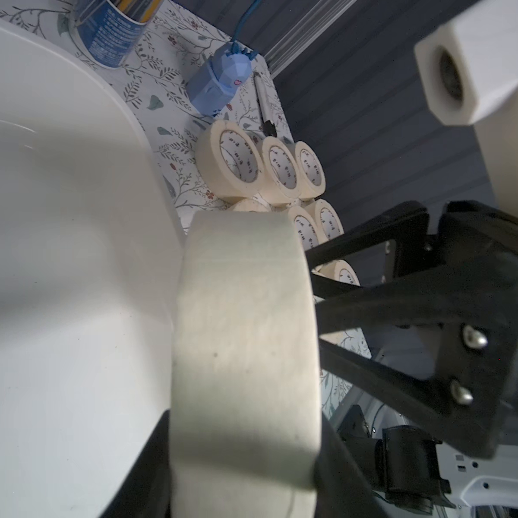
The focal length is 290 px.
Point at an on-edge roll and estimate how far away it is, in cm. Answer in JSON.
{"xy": [301, 153], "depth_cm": 62.2}
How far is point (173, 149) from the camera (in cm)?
39.5
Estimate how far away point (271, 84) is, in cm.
68.3
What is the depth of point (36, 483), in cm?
20.0
